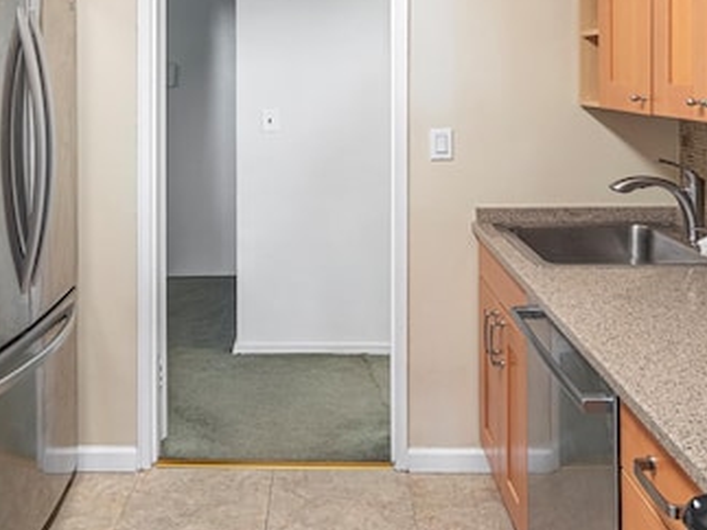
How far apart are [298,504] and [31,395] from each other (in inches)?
37.9

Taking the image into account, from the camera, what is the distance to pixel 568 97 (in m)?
3.42

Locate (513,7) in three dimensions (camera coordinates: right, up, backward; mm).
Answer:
(580, 933, -3380)

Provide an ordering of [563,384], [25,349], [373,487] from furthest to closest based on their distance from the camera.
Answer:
[373,487] → [25,349] → [563,384]

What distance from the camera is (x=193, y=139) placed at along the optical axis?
6.67 m

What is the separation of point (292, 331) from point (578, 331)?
10.5ft

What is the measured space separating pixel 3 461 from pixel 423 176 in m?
1.72

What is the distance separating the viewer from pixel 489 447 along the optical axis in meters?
3.26

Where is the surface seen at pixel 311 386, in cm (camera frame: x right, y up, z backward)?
(-20, -58, -449)

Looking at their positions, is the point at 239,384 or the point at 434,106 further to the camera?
the point at 239,384

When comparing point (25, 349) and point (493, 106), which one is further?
point (493, 106)

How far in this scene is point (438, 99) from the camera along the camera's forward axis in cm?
341

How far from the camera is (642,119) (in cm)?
343

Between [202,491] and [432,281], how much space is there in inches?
43.8

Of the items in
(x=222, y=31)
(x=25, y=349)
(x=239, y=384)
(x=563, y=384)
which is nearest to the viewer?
(x=563, y=384)

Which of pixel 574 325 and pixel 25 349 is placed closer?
pixel 574 325

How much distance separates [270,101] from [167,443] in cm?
189

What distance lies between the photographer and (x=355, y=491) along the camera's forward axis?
332cm

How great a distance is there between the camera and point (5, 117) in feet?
8.33

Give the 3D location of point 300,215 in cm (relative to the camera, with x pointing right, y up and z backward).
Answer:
(-27, 26, -487)

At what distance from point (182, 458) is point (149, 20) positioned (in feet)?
5.37

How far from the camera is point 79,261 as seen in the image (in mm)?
3452

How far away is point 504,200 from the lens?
3.45m
